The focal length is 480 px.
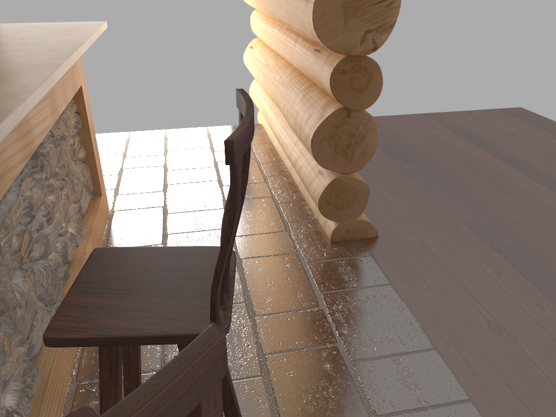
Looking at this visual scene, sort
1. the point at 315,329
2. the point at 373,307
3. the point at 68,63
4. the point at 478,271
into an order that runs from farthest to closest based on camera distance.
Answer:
the point at 478,271 → the point at 373,307 → the point at 315,329 → the point at 68,63

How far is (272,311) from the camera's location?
2486 millimetres

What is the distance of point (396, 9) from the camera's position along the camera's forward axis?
2429 mm

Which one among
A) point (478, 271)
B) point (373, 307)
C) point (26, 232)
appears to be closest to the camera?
point (26, 232)

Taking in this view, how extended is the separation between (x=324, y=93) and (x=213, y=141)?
207cm

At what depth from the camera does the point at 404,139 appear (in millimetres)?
4894

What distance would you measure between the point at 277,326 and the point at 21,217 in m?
1.25

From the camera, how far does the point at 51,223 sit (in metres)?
2.20

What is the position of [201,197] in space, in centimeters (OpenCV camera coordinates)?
(-59, -8, 369)

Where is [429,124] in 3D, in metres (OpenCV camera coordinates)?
(1.68, -0.93, 5.33)

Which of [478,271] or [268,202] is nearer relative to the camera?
[478,271]

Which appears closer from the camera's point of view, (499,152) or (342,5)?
(342,5)

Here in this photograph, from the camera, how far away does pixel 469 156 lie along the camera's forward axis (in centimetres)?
447

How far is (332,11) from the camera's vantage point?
93.3 inches

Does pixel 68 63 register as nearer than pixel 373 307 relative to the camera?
Yes

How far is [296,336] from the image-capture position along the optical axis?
7.62 ft

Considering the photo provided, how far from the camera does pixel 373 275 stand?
2.77 meters

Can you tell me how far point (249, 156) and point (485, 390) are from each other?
161 cm

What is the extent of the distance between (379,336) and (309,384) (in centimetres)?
46

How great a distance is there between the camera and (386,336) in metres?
2.32

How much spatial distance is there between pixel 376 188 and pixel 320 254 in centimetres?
111

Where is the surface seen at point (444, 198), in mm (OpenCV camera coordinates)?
(1269, -77, 3671)

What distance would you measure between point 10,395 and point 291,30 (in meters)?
2.95
